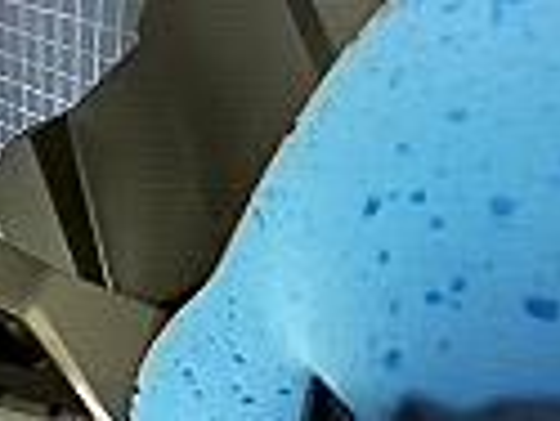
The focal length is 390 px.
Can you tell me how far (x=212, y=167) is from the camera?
28.5 cm

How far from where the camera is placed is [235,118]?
0.882 ft

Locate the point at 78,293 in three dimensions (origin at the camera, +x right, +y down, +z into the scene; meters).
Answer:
(-0.116, 0.048, 0.227)

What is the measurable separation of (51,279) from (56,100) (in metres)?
0.653

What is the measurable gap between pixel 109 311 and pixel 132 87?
0.225 metres

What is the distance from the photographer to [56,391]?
0.205 metres

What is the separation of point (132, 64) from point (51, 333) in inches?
10.09

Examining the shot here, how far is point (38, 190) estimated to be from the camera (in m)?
0.407

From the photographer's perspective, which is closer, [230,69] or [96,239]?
[230,69]

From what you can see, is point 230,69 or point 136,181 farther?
point 136,181

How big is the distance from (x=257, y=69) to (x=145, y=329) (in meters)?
0.179

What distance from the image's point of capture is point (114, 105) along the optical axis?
0.386m

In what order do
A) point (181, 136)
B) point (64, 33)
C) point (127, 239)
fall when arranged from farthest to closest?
point (64, 33) → point (127, 239) → point (181, 136)

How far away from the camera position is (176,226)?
0.355 m

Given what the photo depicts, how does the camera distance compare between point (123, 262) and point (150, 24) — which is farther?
point (123, 262)

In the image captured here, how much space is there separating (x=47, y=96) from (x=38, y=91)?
2.8cm

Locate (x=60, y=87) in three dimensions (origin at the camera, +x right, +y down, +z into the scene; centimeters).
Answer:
(-40.6, -22.8, 73.4)

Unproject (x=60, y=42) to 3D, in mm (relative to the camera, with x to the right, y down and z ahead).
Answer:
(-391, -300, 706)

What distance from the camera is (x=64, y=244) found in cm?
39.7

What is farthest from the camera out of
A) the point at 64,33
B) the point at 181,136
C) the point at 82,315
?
the point at 64,33

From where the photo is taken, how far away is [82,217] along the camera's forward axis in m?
0.413

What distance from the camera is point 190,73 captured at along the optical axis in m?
0.285
